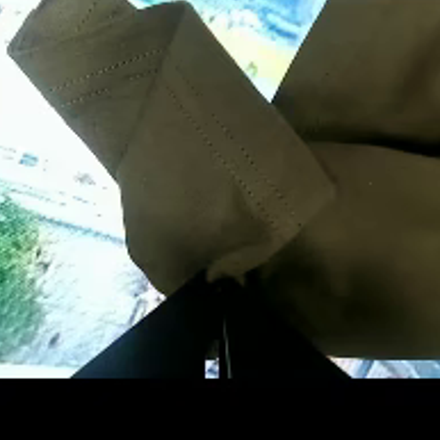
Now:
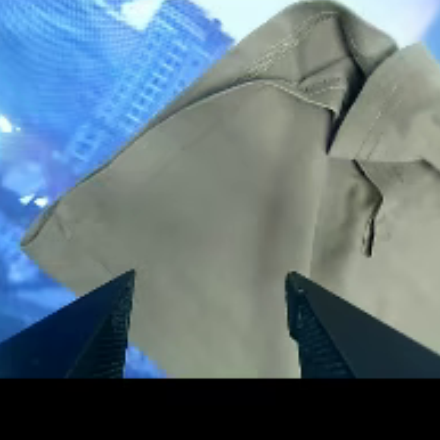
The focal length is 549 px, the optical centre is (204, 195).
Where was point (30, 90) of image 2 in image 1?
out of view
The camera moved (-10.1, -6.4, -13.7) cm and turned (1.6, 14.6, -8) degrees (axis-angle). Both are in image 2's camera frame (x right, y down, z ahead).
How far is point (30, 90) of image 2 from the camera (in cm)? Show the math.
Match in image 1: out of view, so can't triangulate
Depth ≈ 25.8 cm
